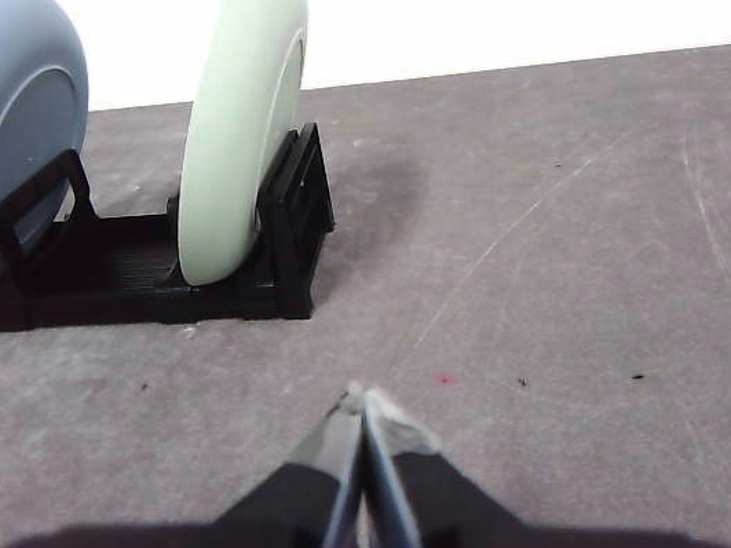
[INFO] farther one between the point at (686, 438) and the point at (167, 295): point at (167, 295)
[INFO] the point at (686, 438) → the point at (621, 390) length (inches): 1.4
[INFO] the point at (141, 388) distance to camera (inches): 13.1
[INFO] farthest of the point at (3, 284) and the point at (621, 390): point at (3, 284)
[INFO] nearer to lens (the point at (585, 2) / the point at (647, 486)): point at (647, 486)
